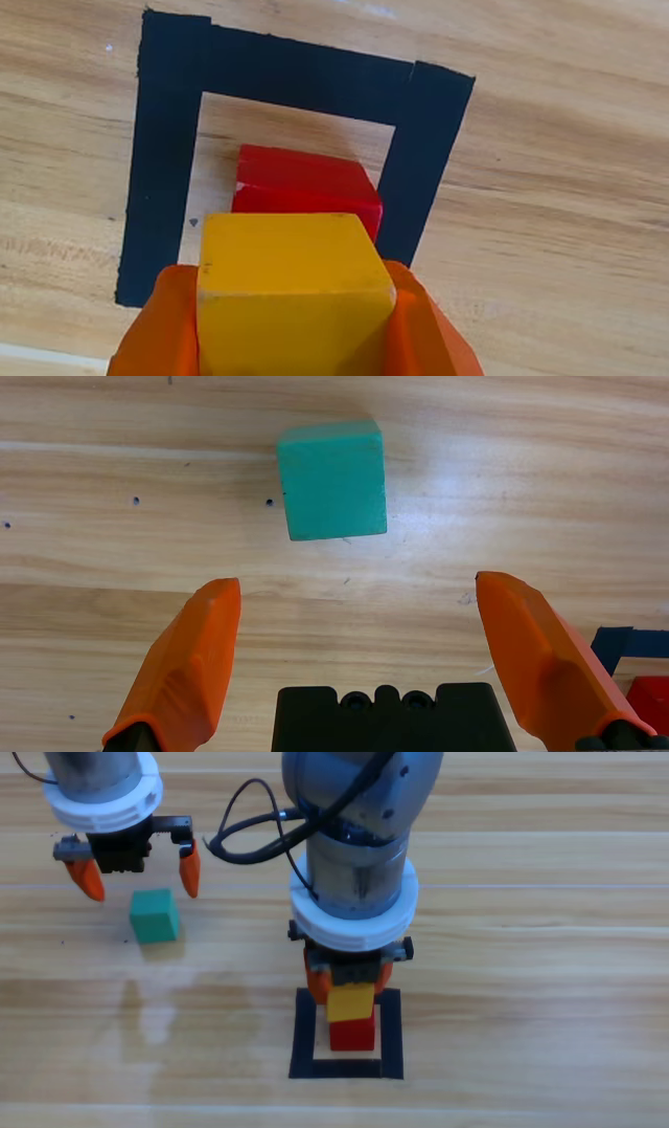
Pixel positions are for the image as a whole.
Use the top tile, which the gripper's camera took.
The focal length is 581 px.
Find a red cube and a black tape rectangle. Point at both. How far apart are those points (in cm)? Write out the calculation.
Red cube: pixel (306, 191), depth ≈ 15.5 cm
Black tape rectangle: pixel (160, 107), depth ≈ 18.3 cm
Offset in the image plane ≈ 5.3 cm
Depth offset = 18.3 - 15.5 = 2.8 cm
Total distance = √(offset in the image plane² + depth offset²) = √(5.3² + 2.8²) = 6.0 cm
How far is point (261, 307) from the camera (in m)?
0.117
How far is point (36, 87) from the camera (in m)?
0.181
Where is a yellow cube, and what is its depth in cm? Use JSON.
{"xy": [294, 297], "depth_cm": 11.6}
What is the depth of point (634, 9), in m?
0.169
